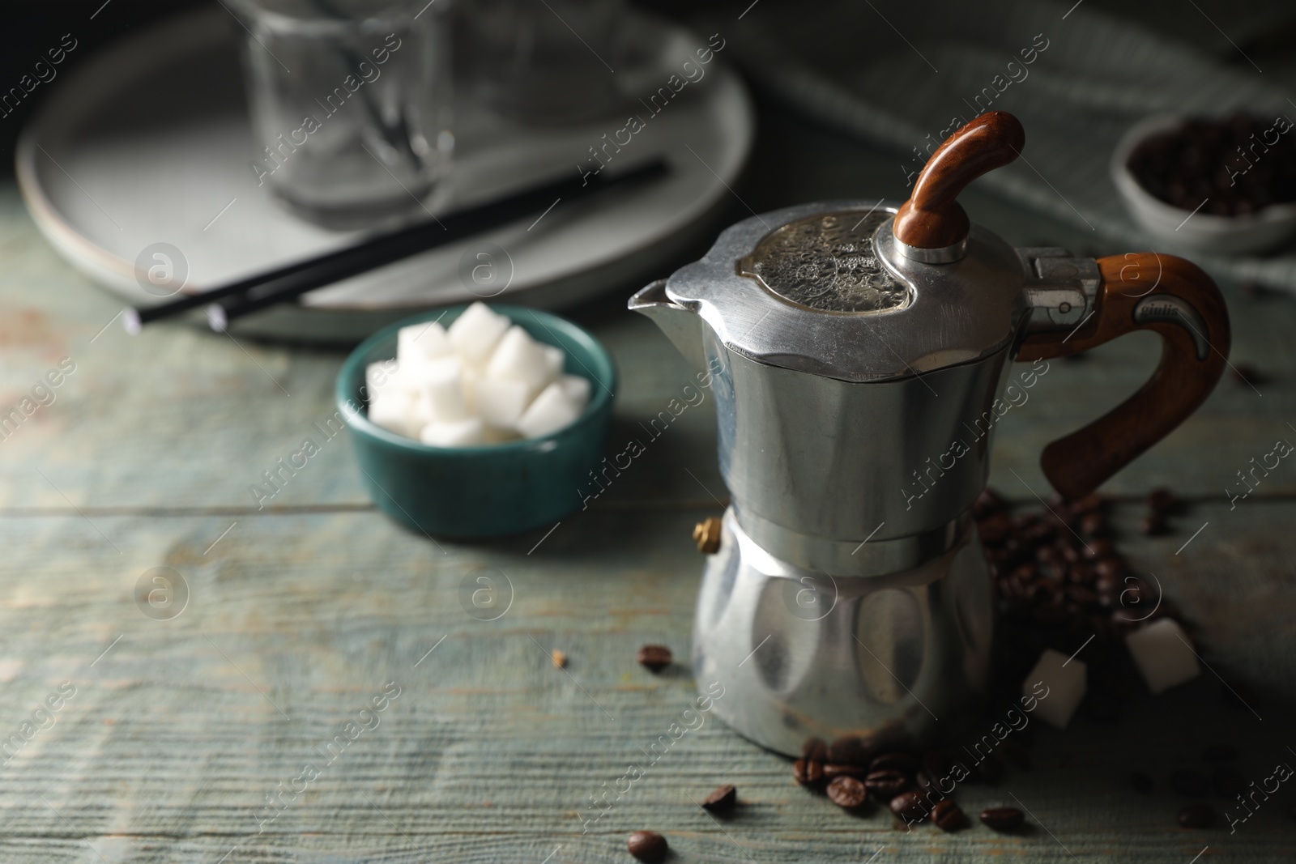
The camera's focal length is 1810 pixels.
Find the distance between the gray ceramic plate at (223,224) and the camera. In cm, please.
Around 66.1 centimeters.
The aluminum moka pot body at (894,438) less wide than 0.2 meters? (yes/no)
Yes.
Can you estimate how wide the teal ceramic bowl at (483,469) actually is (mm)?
75 millimeters
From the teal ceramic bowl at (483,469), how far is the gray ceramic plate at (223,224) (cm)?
approx 19.5 centimeters
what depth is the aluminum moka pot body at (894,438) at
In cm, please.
It's roughly 42.7 centimeters from the lens.
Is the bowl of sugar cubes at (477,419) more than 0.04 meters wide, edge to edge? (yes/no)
Yes.
